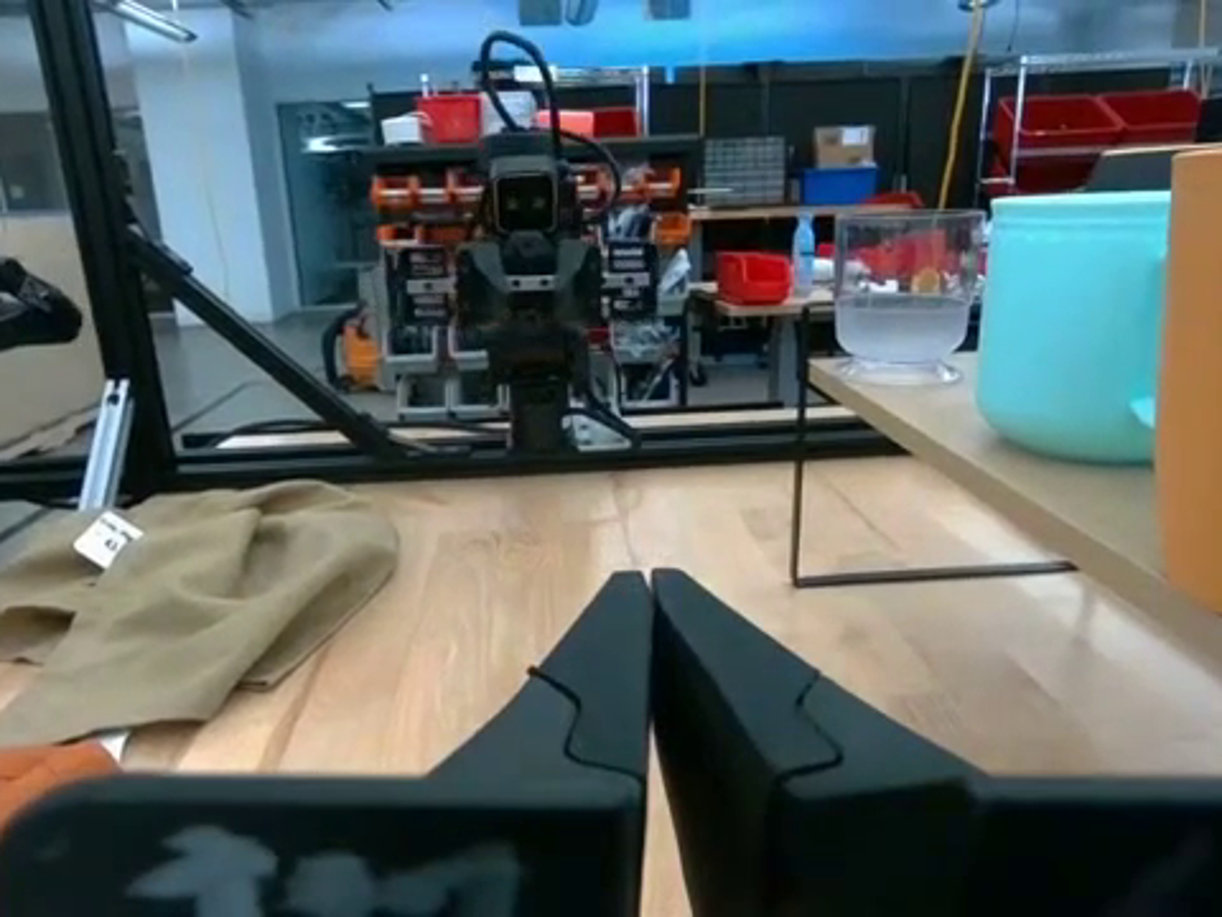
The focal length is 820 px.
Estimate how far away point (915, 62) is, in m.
4.516
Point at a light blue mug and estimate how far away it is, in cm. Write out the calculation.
Location: (1078, 243)
Edges: (1062, 456), (1080, 195)
Apparent size = √((1080 − 1062)² + (456 − 195)²) = 262 px
Real size ≈ 8.9 cm
Depth = focal length × real size ÷ apparent size = 820 × 8.9 ÷ 262 = 27.9 cm
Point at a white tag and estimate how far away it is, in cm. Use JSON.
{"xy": [110, 533], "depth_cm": 59.0}
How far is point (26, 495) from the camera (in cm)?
75.3
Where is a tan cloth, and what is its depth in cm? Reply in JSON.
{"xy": [258, 564], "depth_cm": 55.3}
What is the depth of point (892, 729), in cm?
6.3
